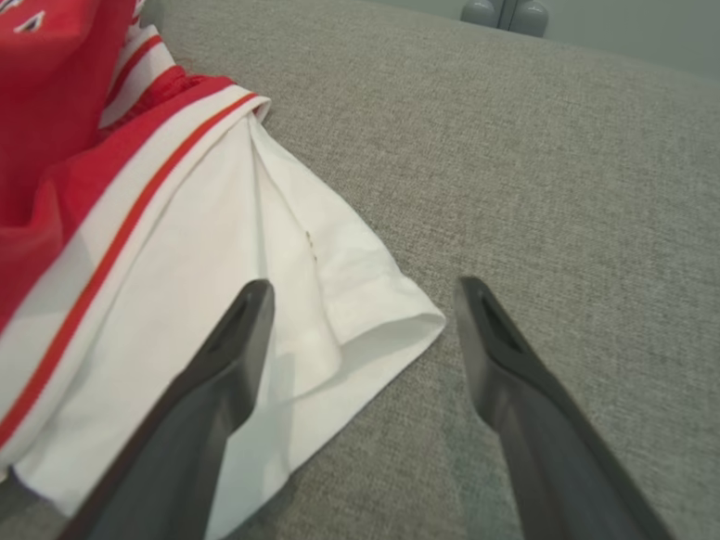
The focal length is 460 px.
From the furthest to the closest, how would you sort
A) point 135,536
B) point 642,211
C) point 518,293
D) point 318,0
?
point 318,0
point 642,211
point 518,293
point 135,536

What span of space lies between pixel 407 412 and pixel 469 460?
19mm

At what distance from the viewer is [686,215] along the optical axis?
0.17 m

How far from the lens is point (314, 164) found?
172 millimetres

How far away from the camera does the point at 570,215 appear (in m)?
0.16

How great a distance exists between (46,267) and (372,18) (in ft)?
0.72

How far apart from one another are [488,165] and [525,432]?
0.409 ft

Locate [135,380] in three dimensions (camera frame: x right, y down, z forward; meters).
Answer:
(-0.054, 0.027, 0.110)

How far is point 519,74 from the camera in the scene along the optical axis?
0.22m

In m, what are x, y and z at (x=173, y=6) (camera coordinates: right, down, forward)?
(-0.104, -0.148, 0.248)

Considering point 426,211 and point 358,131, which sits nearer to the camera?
point 426,211

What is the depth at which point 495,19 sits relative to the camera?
524 millimetres

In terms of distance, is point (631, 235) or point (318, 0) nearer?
point (631, 235)

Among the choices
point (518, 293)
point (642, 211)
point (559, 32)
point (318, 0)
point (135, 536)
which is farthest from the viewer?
point (559, 32)

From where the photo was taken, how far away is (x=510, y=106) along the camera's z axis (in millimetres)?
202

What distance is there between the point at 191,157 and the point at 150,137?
0.01m

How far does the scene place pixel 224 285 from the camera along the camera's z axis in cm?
12.8

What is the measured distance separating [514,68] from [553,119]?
0.151 feet

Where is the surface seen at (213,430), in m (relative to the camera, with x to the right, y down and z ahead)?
(-0.023, 0.026, 0.074)

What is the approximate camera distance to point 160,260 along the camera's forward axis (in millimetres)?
127

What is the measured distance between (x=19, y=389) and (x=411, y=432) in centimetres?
9.1

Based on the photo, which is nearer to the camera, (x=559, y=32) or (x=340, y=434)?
(x=340, y=434)

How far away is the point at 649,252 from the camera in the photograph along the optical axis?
15.6 centimetres
